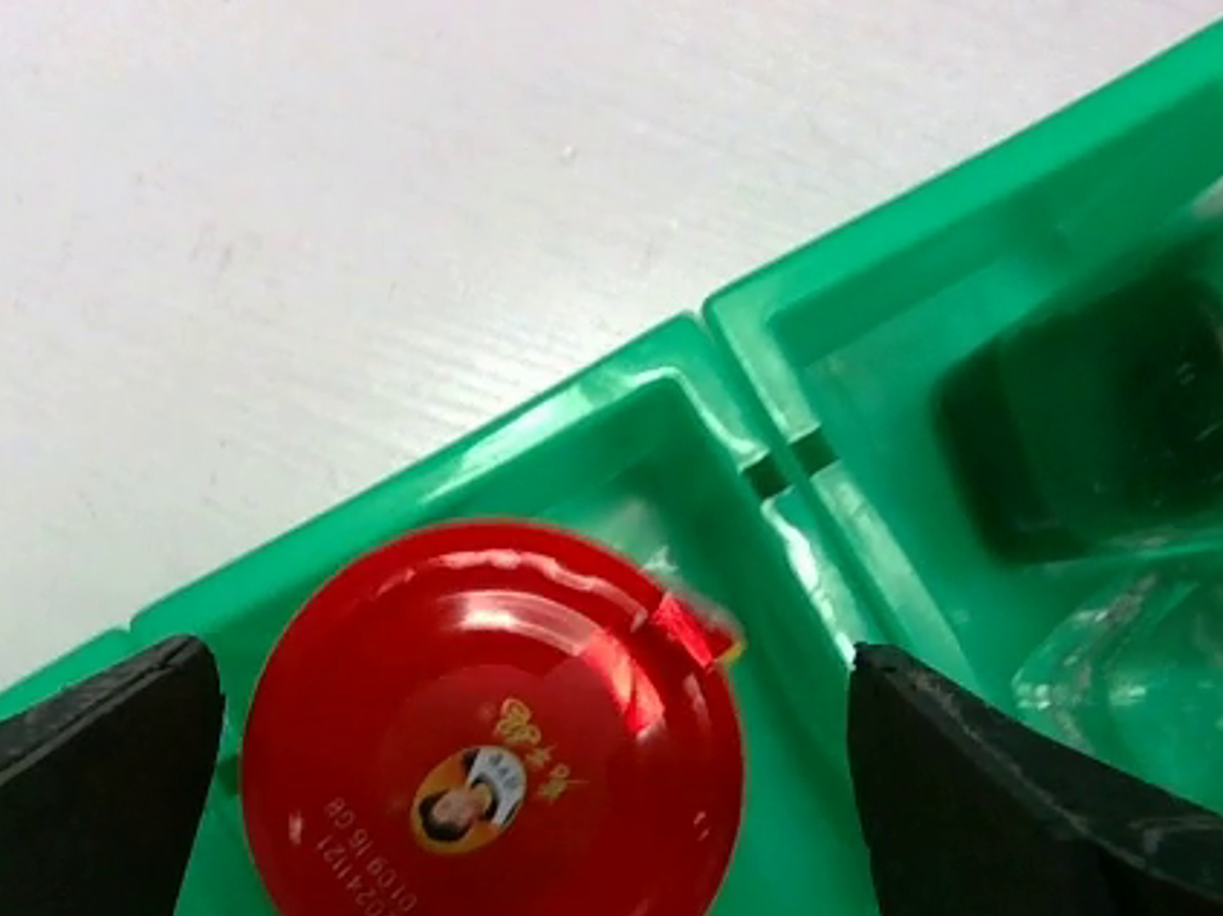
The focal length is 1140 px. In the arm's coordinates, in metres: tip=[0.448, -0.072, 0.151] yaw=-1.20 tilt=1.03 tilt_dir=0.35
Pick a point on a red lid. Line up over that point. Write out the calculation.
Red lid: at (495, 752)
Spot straight below the gripper: (527, 667)
Gap right in the picture ~ -0.003 m
Gap up in the picture ~ -0.012 m
Picture right, in the arm's axes = (cos(yaw), sin(yaw)) = (cos(-1.20), sin(-1.20)) = (0.362, -0.932)
Picture up, in the arm's axes = (-sin(yaw), cos(yaw)) = (0.932, 0.362)
Move = gap right * picture right + gap up * picture up = -0.003 * (0.362, -0.932) + (-0.012) * (0.932, 0.362) = (-0.012, -0.002) m
Goal = tip + move = (0.448, -0.072) + (-0.012, -0.002) = (0.436, -0.074) m
Length of the move = sqrt((-0.012)**2 + (-0.002)**2) = 0.012 m
Lined up before moving (within 0.02 m)? 0.012 < 0.02, so yes
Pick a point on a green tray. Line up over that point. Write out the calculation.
Green tray: at (747, 449)
Spot straight below the gripper: (527, 667)
Gap right in the picture ~ 0.039 m
Gap up in the picture ~ 0.042 m
Picture right, in the arm's axes = (cos(yaw), sin(yaw)) = (cos(-1.20), sin(-1.20)) = (0.362, -0.932)
Picture up, in the arm's axes = (-sin(yaw), cos(yaw)) = (0.932, 0.362)
Move = gap right * picture right + gap up * picture up = 0.039 * (0.362, -0.932) + 0.042 * (0.932, 0.362) = (0.053, -0.021) m
Goal = tip + move = (0.448, -0.072) + (0.053, -0.021) = (0.501, -0.093) m
Length of the move = sqrt(0.053**2 + (-0.021)**2) = 0.057 m
Lined up before moving (within 0.02 m)? 0.057 >= 0.02, so no
